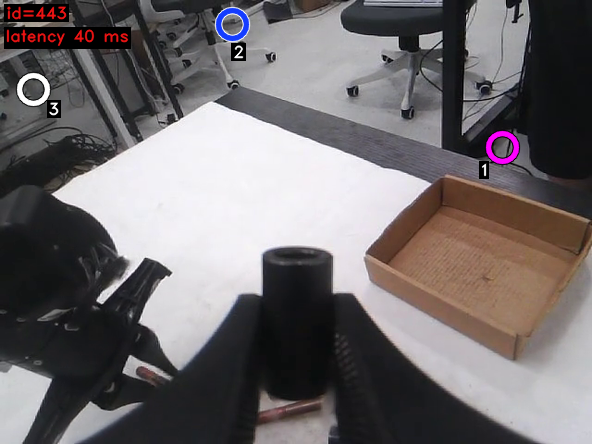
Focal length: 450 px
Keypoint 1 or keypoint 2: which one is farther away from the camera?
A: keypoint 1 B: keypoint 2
B: keypoint 2
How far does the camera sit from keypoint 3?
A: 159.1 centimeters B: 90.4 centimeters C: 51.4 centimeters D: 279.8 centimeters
D: 279.8 centimeters
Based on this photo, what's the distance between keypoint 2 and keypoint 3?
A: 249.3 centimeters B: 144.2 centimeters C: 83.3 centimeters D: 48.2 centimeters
B: 144.2 centimeters
